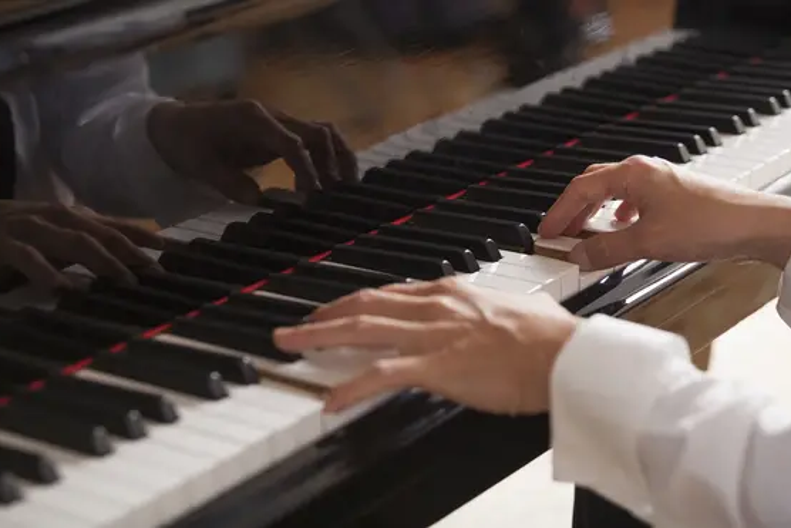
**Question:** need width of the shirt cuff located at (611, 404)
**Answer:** Something like 0.058 meters.

